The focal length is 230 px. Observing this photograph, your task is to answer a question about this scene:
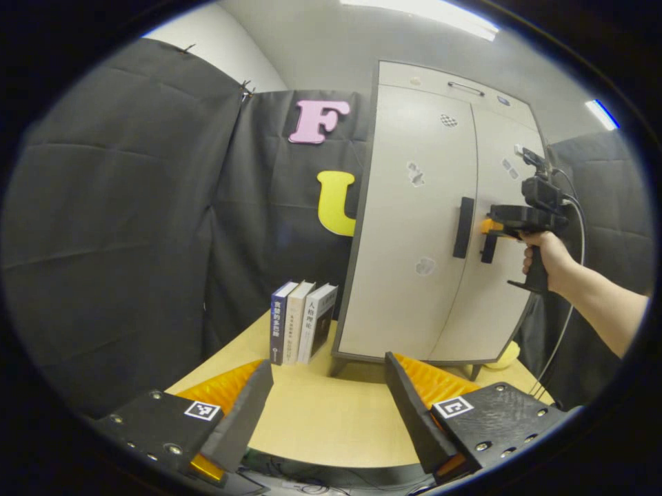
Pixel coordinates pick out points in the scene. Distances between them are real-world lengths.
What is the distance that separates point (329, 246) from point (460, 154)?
0.68 m

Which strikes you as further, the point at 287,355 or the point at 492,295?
the point at 287,355

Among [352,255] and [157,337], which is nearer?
[352,255]

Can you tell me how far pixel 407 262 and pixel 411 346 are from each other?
0.26 metres

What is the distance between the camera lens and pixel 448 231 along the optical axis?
1.503ft

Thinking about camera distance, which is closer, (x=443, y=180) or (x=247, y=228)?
(x=443, y=180)

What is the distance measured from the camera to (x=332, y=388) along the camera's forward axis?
505 millimetres

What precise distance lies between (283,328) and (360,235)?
0.37 m

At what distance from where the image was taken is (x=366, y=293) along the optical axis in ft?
1.67

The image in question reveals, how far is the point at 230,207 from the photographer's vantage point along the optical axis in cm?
94.1

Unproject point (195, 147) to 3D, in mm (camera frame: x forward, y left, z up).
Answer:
(733, 586, 505)

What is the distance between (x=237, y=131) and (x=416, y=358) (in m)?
1.33

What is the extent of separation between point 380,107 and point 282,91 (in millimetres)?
878

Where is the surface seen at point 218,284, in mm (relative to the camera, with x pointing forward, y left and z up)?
(973, 551, -205)

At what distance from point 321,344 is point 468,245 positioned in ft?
1.91

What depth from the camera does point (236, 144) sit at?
0.92 meters

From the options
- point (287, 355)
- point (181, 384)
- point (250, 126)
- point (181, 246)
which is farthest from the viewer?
point (250, 126)

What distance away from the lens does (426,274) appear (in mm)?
479

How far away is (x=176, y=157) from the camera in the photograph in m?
0.66

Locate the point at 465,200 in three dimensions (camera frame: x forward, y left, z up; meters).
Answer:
(0.412, -0.298, 0.121)

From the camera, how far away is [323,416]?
386mm

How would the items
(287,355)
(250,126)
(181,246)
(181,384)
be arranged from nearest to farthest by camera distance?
(181,384) → (287,355) → (181,246) → (250,126)

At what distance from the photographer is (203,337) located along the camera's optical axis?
89.9 cm
